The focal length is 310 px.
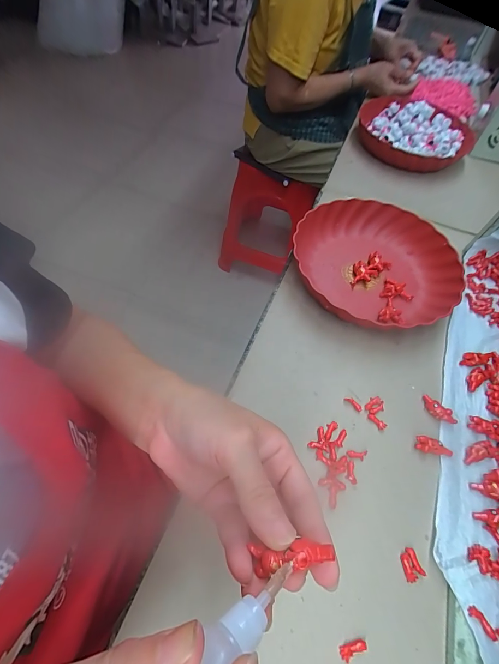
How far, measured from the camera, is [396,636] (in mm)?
270

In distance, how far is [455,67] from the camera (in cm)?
82.5

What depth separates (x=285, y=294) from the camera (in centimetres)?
44.9

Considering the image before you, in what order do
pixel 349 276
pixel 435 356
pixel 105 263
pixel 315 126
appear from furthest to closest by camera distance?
pixel 105 263 > pixel 315 126 > pixel 349 276 > pixel 435 356

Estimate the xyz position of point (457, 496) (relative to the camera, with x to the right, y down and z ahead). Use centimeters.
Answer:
(22.0, 17.5, 32.4)

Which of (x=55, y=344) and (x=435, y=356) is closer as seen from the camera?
(x=55, y=344)

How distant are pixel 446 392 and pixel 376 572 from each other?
0.220 metres

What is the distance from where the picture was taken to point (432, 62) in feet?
2.763

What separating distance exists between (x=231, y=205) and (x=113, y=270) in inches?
41.03

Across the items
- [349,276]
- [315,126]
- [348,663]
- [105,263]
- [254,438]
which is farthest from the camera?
[105,263]

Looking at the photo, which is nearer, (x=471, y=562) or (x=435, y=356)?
(x=471, y=562)

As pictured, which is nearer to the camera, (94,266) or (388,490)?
(388,490)

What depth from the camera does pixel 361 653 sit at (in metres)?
0.262

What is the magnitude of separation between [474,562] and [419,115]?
2.521ft

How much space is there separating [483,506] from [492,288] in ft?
1.018

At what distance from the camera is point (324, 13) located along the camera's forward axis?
591 mm

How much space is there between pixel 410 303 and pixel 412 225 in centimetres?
13.5

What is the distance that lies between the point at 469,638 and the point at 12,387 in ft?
1.344

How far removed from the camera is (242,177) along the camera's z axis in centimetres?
109.0

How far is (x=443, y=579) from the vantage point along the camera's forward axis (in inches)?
11.43

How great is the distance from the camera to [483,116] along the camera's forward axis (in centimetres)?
63.6

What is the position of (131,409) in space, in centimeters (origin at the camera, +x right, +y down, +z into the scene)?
(-8.3, 5.5, 21.7)

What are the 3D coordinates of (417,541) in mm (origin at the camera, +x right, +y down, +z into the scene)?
(169, 211, 307)
